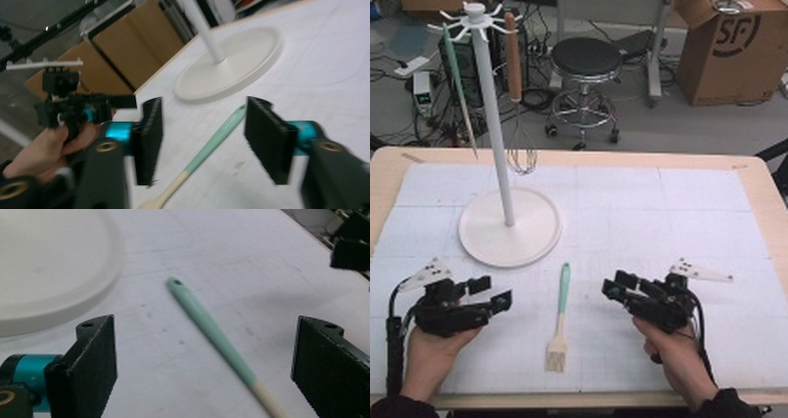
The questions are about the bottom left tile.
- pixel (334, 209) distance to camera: 4231 millimetres
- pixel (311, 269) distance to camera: 444 millimetres
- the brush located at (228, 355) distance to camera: 219 millimetres
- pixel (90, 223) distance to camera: 245 millimetres
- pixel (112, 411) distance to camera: 151 millimetres
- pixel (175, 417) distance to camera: 166 millimetres
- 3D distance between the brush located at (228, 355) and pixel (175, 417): 71 millimetres
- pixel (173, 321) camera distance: 222 millimetres
